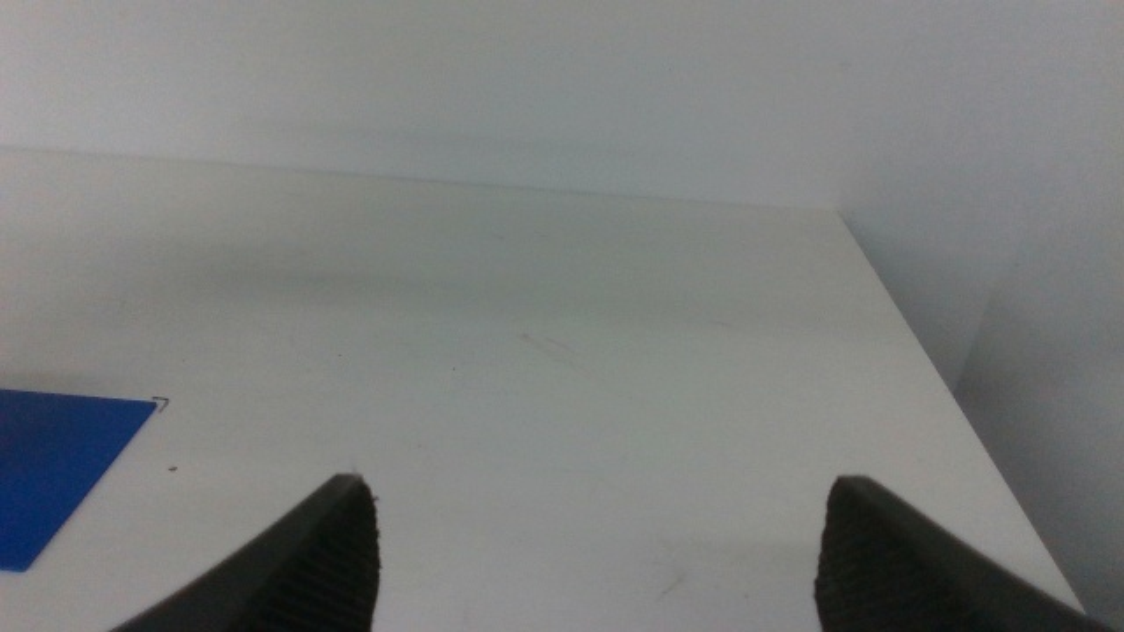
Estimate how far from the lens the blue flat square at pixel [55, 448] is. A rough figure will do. 35 cm
